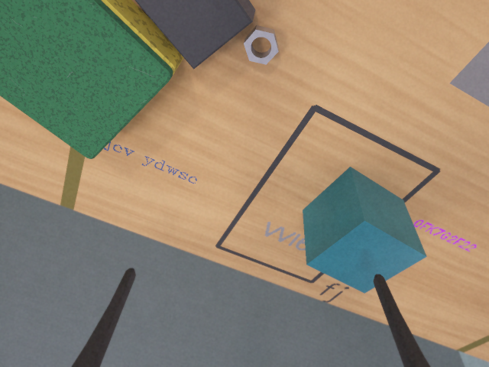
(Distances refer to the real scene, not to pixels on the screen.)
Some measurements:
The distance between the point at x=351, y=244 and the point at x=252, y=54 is 10 centimetres.
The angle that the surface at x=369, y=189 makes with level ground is 90 degrees.
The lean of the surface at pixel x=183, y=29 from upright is 90 degrees.
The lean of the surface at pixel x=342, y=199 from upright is 0 degrees.
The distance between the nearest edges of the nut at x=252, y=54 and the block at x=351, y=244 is 7 centimetres.
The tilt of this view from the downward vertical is 40 degrees.
